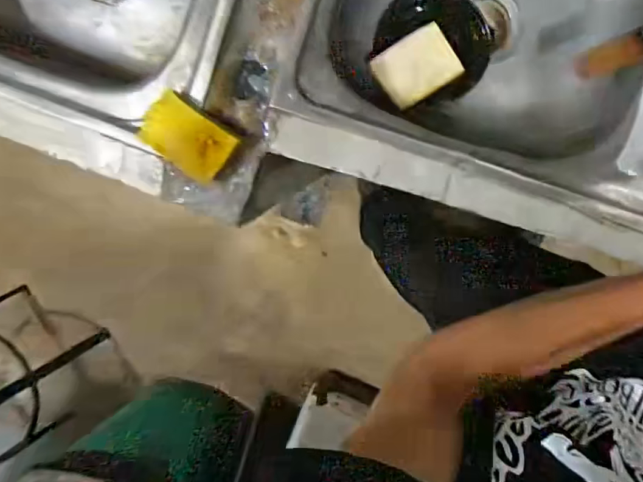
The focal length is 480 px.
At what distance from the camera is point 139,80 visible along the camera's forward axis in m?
0.80

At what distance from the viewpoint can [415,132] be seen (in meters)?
0.59

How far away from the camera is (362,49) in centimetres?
61.5

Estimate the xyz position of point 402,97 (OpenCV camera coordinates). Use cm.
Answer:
(11.0, -19.5, 61.6)

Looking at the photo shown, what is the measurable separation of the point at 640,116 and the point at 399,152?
0.929 ft

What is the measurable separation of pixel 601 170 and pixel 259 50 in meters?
0.44

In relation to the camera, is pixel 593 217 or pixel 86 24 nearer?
pixel 593 217

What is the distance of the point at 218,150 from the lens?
2.008 feet

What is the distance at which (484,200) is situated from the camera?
59.0cm

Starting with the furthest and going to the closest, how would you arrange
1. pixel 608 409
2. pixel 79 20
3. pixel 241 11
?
pixel 79 20
pixel 241 11
pixel 608 409

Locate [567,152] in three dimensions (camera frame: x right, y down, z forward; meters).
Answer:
(0.302, -0.110, 0.554)

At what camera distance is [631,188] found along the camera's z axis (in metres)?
0.53

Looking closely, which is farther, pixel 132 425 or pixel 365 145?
pixel 132 425

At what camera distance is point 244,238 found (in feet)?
4.73

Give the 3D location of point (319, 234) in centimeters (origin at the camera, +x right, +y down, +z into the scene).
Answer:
(-0.2, -3.1, 143.0)

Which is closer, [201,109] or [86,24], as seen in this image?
[201,109]

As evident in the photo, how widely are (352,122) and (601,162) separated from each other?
0.30 metres

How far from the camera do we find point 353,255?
1.55m

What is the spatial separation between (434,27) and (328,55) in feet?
0.53

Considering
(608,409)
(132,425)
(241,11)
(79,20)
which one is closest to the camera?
(608,409)

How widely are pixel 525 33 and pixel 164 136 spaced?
0.51m

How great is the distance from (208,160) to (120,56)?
1.048ft

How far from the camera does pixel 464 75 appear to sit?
2.012ft
